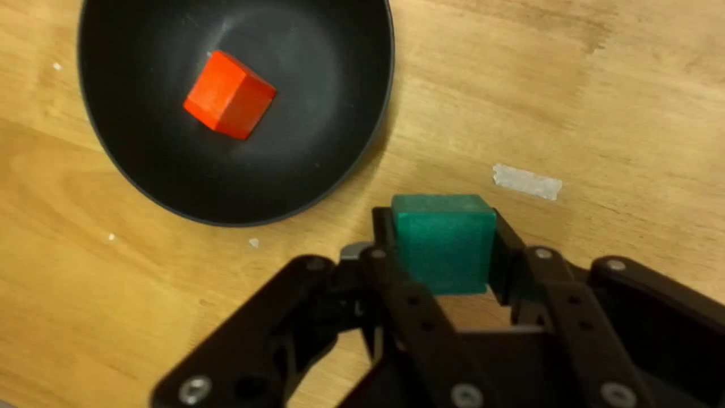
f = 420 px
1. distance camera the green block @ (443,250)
The distance from the camera to the green block @ (443,250) is 15.0 cm.
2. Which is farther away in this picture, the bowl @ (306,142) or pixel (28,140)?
Ranking the bowl @ (306,142) and pixel (28,140) by depth, the farther comes out as pixel (28,140).
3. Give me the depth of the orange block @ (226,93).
In this image, the depth of the orange block @ (226,93) is roughly 23.4 cm.
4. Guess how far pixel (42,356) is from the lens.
The depth of pixel (42,356) is 32.6 cm.
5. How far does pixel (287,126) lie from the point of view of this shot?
Along the camera's viewing axis, pixel (287,126) is 27.0 cm out.
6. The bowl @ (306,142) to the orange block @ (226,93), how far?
A straight line from the bowl @ (306,142) to the orange block @ (226,93) would be 5.7 cm long.
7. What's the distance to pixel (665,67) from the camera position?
From the look of it, pixel (665,67) is 23.8 cm from the camera.
